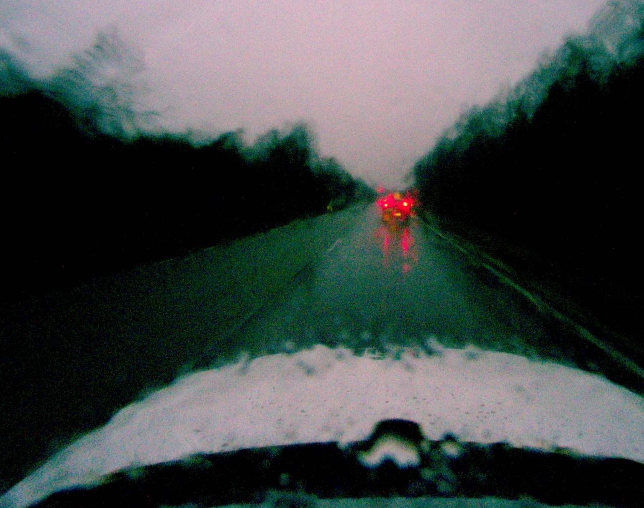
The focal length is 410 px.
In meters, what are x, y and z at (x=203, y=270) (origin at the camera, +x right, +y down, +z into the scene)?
(-2.54, 0.30, 9.50)

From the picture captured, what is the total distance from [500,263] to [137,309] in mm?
7132

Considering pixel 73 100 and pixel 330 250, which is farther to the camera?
pixel 73 100

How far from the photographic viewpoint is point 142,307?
645 cm

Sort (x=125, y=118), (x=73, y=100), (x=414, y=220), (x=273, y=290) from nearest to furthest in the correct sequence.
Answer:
1. (x=273, y=290)
2. (x=73, y=100)
3. (x=125, y=118)
4. (x=414, y=220)

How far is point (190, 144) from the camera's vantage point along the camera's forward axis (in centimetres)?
2217

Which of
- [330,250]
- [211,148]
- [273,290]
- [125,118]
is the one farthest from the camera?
[211,148]

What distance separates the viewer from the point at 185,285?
25.4ft

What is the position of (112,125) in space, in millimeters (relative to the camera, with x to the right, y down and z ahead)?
(-8104, -5003, 16653)

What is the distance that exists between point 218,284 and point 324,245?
5.45 meters

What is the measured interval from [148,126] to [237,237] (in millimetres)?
9021

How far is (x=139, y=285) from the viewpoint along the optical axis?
7.98 meters

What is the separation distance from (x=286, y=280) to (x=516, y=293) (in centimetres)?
404

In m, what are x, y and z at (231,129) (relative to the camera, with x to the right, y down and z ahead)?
(-7.65, -10.46, 34.88)

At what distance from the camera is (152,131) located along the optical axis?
21.4 meters

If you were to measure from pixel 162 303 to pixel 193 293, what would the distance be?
22.7 inches

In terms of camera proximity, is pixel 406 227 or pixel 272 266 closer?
pixel 272 266

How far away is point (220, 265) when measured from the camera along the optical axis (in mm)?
9912

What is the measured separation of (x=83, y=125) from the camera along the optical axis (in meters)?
14.7

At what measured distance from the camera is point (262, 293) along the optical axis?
697 centimetres

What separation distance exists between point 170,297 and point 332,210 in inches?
1599

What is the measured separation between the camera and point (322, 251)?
11.7 meters
